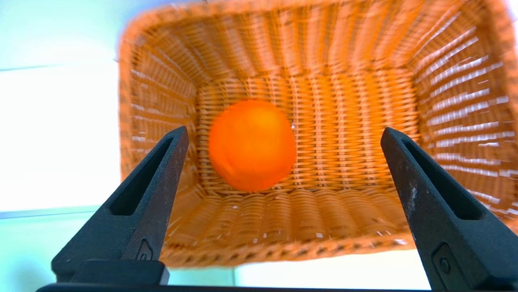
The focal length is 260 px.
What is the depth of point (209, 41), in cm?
23.6
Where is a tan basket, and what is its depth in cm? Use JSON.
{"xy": [366, 66], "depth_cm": 26.7}
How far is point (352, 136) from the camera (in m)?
0.264
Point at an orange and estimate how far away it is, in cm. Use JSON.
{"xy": [252, 150], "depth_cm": 19.9}
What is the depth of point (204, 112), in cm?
27.7
